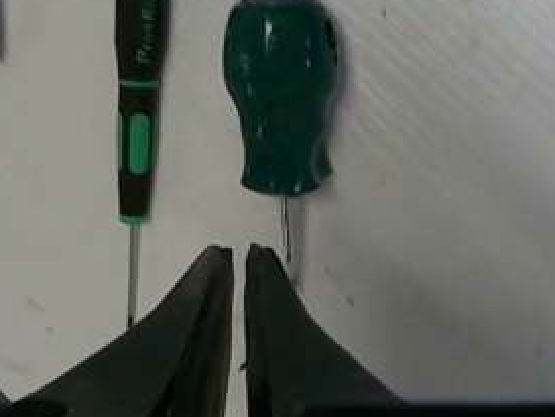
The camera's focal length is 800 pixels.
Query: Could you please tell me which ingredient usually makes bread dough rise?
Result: Yeast
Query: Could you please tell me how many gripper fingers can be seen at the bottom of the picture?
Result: Two fingers
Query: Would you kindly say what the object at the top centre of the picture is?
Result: It is a short screwdriver with a thick green handle.
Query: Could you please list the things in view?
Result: In view are two screwdrivers, a pair of dark gripper fingers and a pale work surface.
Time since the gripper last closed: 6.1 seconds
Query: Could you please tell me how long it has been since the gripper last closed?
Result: It has been 6.1 seconds since the gripper last closed.
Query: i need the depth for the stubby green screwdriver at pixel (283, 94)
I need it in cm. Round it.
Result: The camera depth at the stubby green screwdriver at pixel (283, 94) is 22 cm.
